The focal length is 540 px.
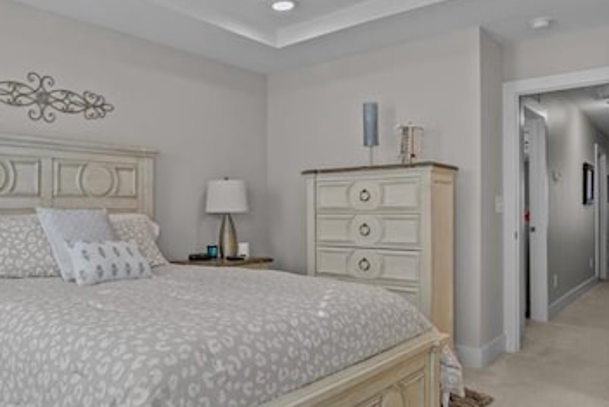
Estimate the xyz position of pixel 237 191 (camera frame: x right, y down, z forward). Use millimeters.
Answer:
(-555, -98, 4361)

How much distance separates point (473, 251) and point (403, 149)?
911mm

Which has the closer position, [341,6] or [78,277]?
[78,277]

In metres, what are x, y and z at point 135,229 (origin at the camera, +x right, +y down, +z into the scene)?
(-1.09, 0.17, 3.35)

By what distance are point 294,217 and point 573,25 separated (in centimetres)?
260

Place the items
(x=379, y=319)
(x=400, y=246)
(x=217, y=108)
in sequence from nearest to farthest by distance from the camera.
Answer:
(x=379, y=319), (x=400, y=246), (x=217, y=108)

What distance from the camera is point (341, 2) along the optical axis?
3910mm

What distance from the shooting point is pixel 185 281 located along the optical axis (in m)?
2.64

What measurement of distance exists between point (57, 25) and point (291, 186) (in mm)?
2492

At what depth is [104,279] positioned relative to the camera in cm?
257

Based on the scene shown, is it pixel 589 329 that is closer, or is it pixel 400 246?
pixel 400 246

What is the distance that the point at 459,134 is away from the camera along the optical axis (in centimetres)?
424

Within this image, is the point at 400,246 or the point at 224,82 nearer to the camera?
the point at 400,246

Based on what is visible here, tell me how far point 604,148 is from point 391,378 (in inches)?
357

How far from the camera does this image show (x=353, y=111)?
4745 mm

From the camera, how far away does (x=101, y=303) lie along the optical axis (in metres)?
1.94

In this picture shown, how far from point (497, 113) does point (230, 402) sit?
3648 millimetres

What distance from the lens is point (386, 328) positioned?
7.43 ft

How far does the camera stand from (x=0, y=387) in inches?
64.7

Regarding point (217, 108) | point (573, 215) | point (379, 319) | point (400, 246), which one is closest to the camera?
point (379, 319)

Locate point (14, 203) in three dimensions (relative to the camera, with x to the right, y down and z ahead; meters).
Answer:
(-1.75, 0.00, 3.06)

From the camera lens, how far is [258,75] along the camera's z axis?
5197mm

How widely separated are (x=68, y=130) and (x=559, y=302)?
5658 millimetres
